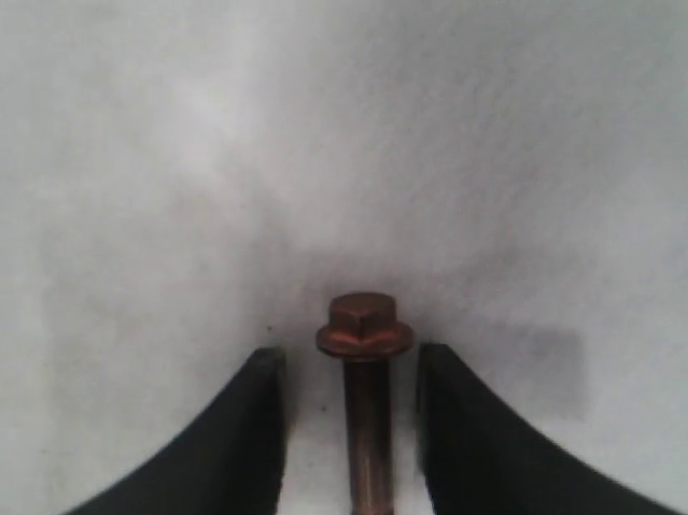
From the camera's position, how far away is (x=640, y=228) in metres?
0.116

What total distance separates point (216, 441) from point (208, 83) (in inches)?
2.72

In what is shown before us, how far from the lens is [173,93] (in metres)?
0.107

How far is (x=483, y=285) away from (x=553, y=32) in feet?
0.180

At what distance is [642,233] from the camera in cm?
11.6

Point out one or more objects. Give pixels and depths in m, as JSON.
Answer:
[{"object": "copper bolt", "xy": [366, 431], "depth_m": 0.112}]

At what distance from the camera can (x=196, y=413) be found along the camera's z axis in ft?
0.383

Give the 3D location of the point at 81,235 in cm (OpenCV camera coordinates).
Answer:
(-5.4, -0.5, 11.1)

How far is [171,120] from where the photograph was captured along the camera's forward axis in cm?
10.8

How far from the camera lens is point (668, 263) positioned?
11.7 centimetres

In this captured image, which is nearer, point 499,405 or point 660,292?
point 499,405

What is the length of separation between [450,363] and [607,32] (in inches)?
3.00

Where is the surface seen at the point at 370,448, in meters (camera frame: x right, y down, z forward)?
(0.006, 0.040, 0.113)

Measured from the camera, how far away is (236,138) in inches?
4.30

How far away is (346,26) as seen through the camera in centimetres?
10.7

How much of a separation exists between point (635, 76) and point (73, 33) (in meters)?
0.116
